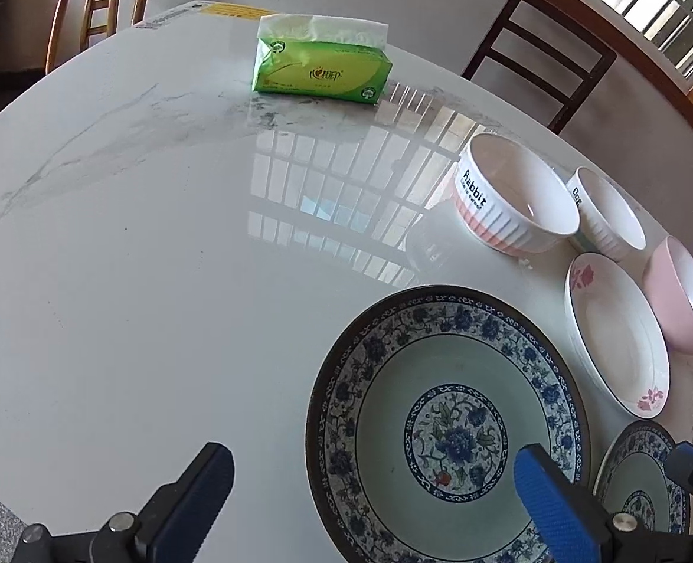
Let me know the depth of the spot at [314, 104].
Approximately 346 mm.
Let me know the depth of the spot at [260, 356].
Approximately 196 mm.
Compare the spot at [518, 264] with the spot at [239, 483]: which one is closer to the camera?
The spot at [239, 483].
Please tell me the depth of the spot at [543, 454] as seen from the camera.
Approximately 88 mm.
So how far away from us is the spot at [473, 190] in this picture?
Approximately 255 mm.
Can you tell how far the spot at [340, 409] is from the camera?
Approximately 177 mm.
